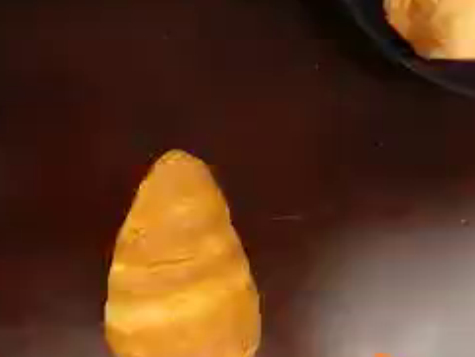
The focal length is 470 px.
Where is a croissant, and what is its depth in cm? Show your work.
Pixel: (183, 297)
Endpoints: (108, 297), (258, 297)
Size in pixels = 258 − 108 = 150 px
Physical size ≈ 6.3 cm
Distance from the camera = focal length × physical size ÷ size in pixels = 470 × 6.3 ÷ 150 = 19.7 cm
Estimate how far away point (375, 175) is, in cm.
23.6
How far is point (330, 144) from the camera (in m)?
0.23
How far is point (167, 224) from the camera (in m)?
0.19
